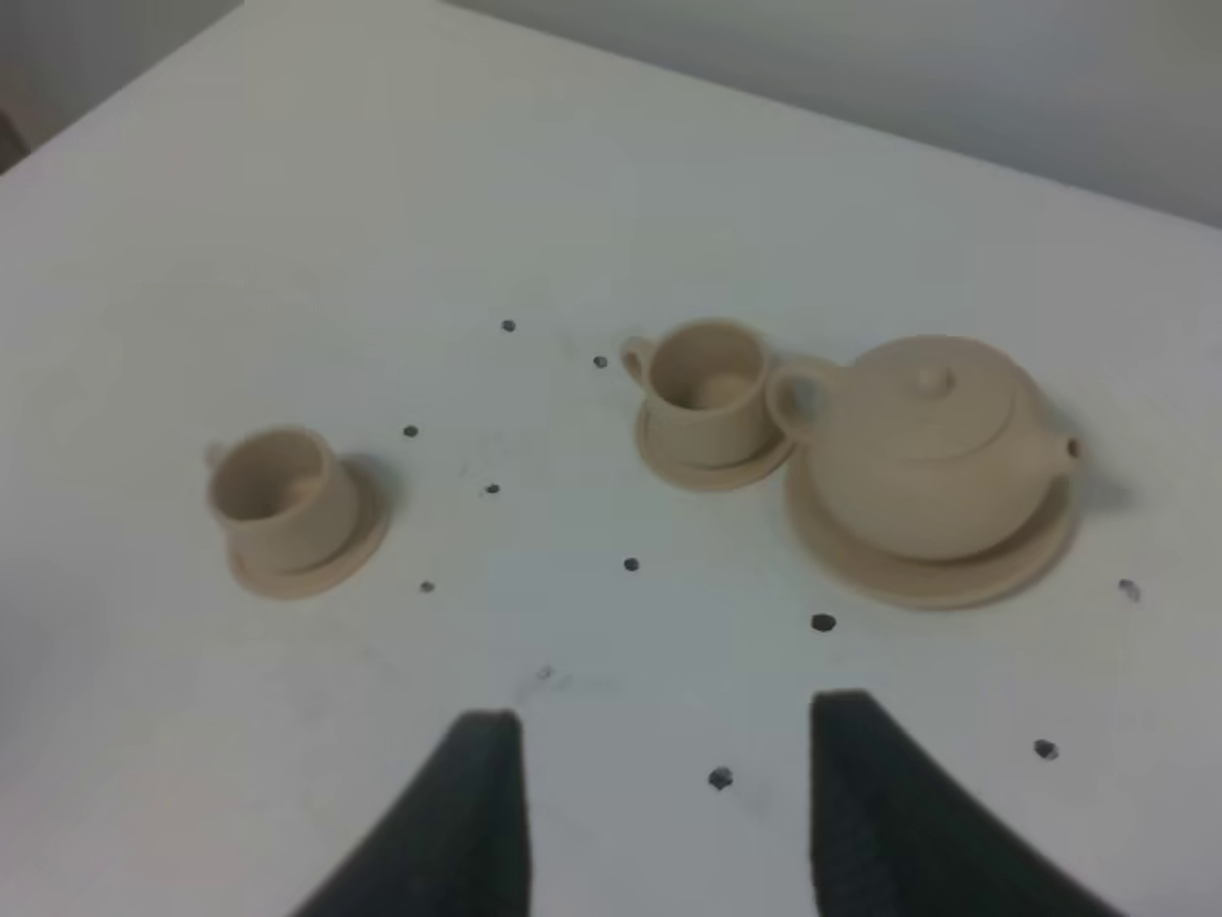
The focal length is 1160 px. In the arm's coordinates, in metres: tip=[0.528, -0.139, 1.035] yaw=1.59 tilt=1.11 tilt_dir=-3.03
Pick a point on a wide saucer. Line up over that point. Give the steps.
Wide saucer: at (917, 579)
Spot straight below the gripper: below the image
Gap right in the image ≈ 0.072 m
Gap up in the image ≈ 0.191 m
Image right, in the arm's axes = (cos(yaw), sin(yaw)) = (cos(1.59), sin(1.59)) = (-0.019, 1.000)
Image up, in the arm's axes = (-sin(yaw), cos(yaw)) = (-1.000, -0.019)
Move = gap right · image right + gap up · image up = 0.072 · (-0.019, 1.000) + 0.191 · (-1.000, -0.019) = (-0.192, 0.068) m
Target = tip + move = (0.528, -0.139) + (-0.192, 0.068) = (0.336, -0.071) m
Distance to move = √((-0.192)² + 0.068²) = 0.204 m
Lined up already (within 0.02 m)? 0.204 ≥ 0.02, so no
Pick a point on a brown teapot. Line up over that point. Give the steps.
Brown teapot: at (936, 469)
Spot straight below the gripper: below the image
Gap right in the image ≈ 0.078 m
Gap up in the image ≈ 0.200 m
Image right, in the arm's axes = (cos(yaw), sin(yaw)) = (cos(1.59), sin(1.59)) = (-0.019, 1.000)
Image up, in the arm's axes = (-sin(yaw), cos(yaw)) = (-1.000, -0.019)
Move = gap right · image right + gap up · image up = 0.078 · (-0.019, 1.000) + 0.200 · (-1.000, -0.019) = (-0.201, 0.074) m
Target = tip + move = (0.528, -0.139) + (-0.201, 0.074) = (0.327, -0.065) m
Distance to move = √((-0.201)² + 0.074²) = 0.214 m
Lined up already (within 0.02 m)? 0.214 ≥ 0.02, so no
